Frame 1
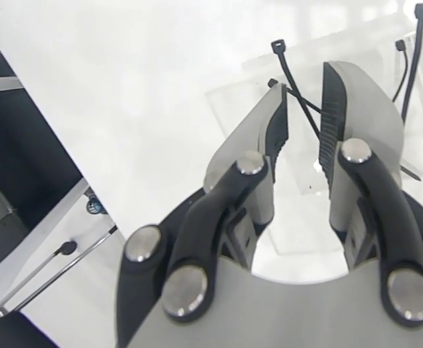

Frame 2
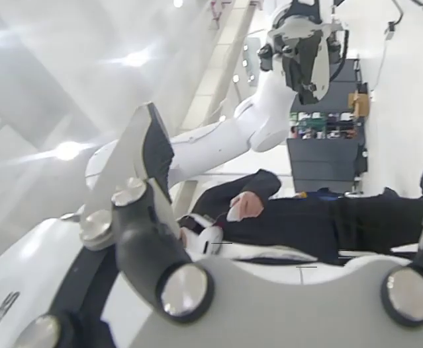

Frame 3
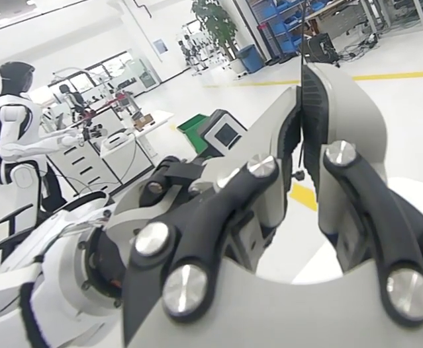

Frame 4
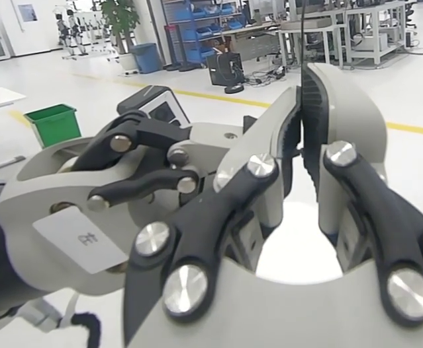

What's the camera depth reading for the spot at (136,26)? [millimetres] 4938
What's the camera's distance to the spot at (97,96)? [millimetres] 4403
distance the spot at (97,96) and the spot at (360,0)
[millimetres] 3744
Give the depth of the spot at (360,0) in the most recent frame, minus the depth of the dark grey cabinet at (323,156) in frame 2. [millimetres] -1484
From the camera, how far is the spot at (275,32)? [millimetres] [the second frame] 292
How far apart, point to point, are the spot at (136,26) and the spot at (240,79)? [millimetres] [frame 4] 2324
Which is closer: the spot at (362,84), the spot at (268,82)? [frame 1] spot at (362,84)
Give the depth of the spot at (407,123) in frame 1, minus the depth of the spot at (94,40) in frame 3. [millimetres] -6863
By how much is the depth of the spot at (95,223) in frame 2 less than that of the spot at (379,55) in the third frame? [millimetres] 2709
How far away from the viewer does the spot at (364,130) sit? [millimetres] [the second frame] 4215
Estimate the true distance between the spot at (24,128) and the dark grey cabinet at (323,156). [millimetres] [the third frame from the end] 3972
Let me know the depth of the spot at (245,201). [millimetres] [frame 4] 83
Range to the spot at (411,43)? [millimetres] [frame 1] 108
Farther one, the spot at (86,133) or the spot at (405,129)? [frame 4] spot at (86,133)
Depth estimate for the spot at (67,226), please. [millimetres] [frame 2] 512
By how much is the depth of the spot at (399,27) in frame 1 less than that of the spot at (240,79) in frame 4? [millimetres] 3664
